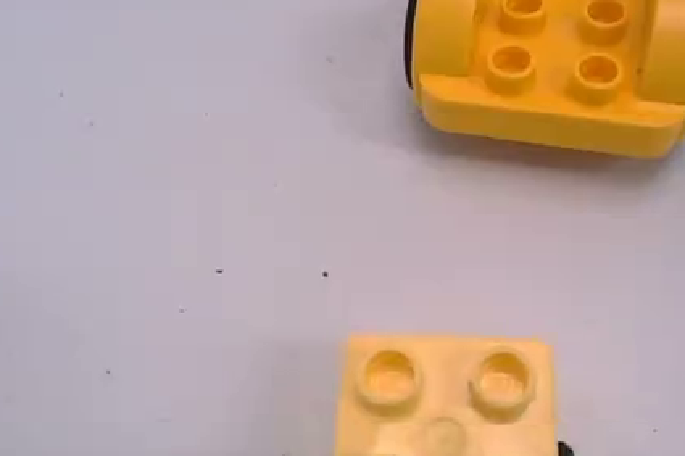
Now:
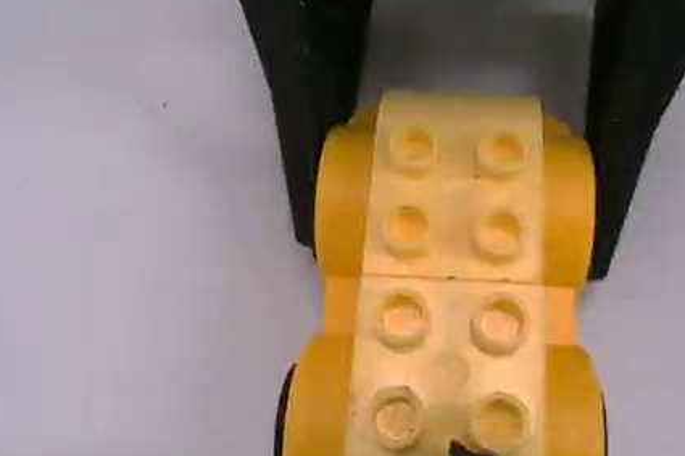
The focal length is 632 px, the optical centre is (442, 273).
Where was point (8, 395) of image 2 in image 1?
[168, 24]
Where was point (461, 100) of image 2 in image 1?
out of view
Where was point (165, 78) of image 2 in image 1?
out of view
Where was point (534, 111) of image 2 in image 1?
out of view
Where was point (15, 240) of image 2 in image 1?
out of view
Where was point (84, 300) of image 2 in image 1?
out of view
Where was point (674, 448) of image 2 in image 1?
out of view
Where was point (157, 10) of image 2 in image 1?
out of view
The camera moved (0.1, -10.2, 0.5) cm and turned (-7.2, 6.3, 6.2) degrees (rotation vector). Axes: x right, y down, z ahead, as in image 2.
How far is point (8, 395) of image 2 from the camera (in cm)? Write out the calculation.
In image 1: (168, 24)
Lens distortion: small
With the camera's turn undone = (168, 24) rotated by (7.2, -6.3, -6.2) degrees = (27, -52)
Parallax in y = -52 - 395 = -447 px
Pixels from centre = -52 - 273 = -325 px
Depth = (focal length · move down - pixels from centre · move ahead) / parallax = (632 · (-10.2) - (-325) · 0.5) / (-447) = (-6446.4 - (-162.5)) / (-447) = -6283.9 / (-447) = 14.1 cm
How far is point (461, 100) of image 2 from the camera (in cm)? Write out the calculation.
In image 1: out of view, so can't triangulate
Depth by eye ≈ 12.4 cm
